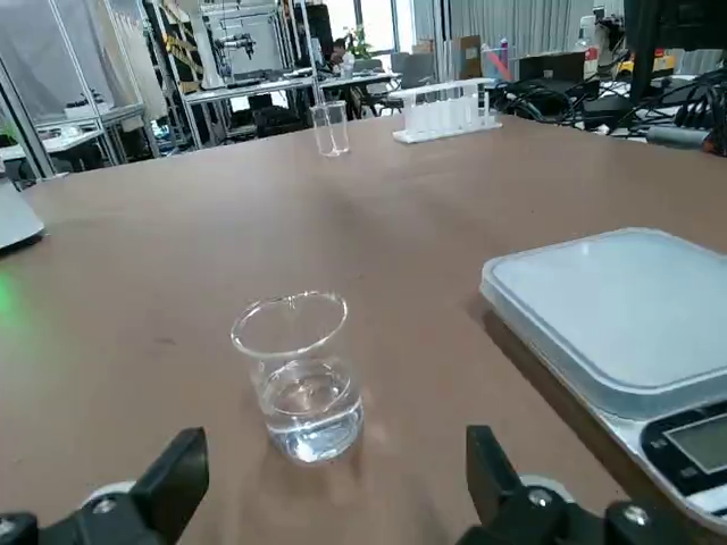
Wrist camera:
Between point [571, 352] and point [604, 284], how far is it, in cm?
About 7.1 cm.
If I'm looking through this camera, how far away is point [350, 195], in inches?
Roughly 25.0 in from the viewpoint.
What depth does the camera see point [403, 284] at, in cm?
38.0 cm or so.
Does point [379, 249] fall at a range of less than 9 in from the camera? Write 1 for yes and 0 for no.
0
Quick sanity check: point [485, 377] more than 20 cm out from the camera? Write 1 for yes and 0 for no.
1
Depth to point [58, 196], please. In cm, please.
93.2 cm from the camera.
